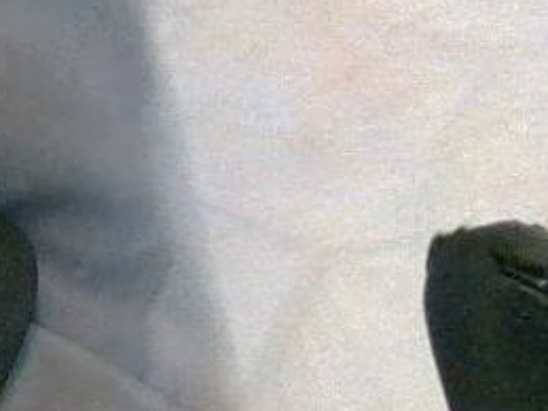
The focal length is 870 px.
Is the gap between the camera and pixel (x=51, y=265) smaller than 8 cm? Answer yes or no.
No
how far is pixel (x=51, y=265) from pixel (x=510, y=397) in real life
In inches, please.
2.7 in
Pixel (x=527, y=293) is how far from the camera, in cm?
8.3 cm
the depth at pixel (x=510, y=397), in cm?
8.4 cm
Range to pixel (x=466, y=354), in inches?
3.7 in
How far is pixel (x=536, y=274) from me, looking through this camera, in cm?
8.5 cm
